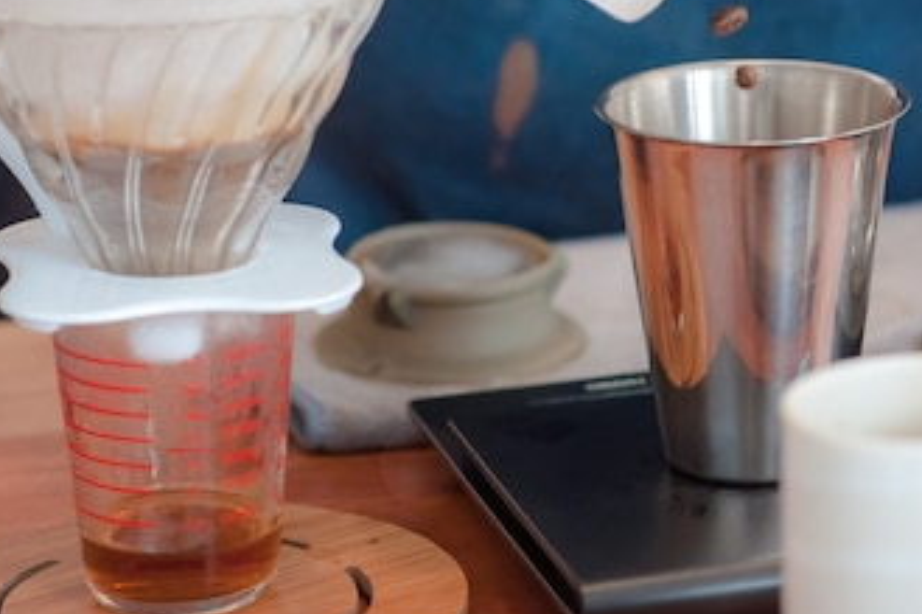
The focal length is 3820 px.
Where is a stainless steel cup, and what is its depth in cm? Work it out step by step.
Location: (749, 236)
Opposite edges: (716, 478), (772, 63)
Span in the image = sqrt((772 - 716)^2 + (478 - 63)^2) = 419 px
Physical span: about 11.6 cm
Depth = focal length * physical span / span in the image = 3820 * 11.6 / 419 = 105.8 cm
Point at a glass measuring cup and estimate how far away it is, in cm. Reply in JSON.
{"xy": [177, 455], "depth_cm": 101.2}
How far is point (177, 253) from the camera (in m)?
0.996
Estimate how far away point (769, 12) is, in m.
1.442
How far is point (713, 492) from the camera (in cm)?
106.2
